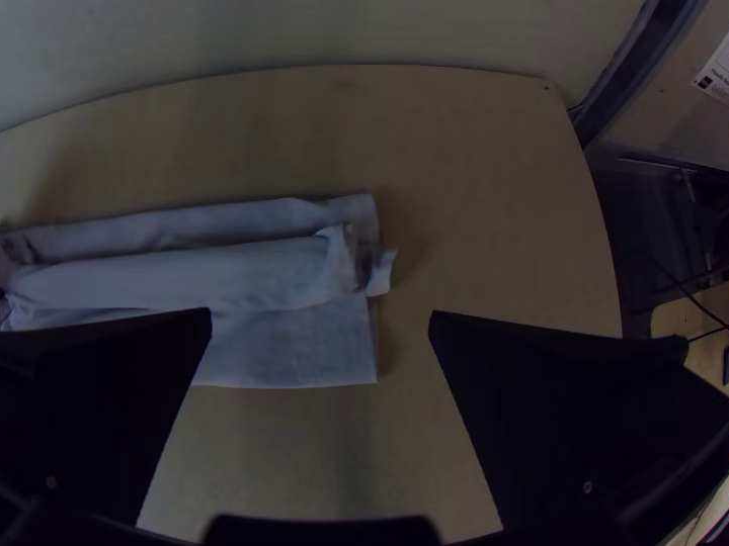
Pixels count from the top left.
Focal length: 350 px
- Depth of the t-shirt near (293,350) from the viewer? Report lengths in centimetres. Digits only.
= 30.7
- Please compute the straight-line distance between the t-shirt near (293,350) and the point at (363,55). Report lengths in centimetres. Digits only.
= 36.9
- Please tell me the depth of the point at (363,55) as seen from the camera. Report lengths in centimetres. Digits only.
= 38.9
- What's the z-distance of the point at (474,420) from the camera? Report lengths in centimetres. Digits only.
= 8.4
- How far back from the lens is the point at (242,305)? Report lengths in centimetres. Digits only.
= 31.1
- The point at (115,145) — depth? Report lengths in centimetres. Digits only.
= 34.3
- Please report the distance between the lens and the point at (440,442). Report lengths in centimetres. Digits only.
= 29.7
